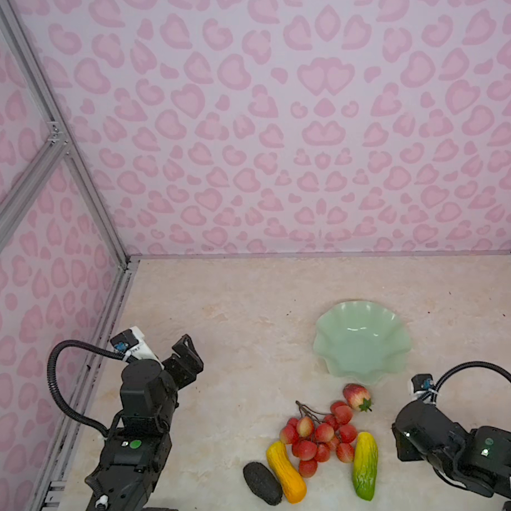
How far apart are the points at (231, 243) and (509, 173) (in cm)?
78.0
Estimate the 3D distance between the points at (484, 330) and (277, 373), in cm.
54.2
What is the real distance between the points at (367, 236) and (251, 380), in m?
0.538
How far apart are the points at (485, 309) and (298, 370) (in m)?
0.536
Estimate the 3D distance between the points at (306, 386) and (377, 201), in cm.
53.2
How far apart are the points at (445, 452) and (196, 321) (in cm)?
70.9
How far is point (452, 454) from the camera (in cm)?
60.1
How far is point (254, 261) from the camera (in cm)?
123.1
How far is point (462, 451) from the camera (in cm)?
59.4
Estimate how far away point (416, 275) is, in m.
1.194
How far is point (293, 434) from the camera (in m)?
0.836
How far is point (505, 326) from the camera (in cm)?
107.7
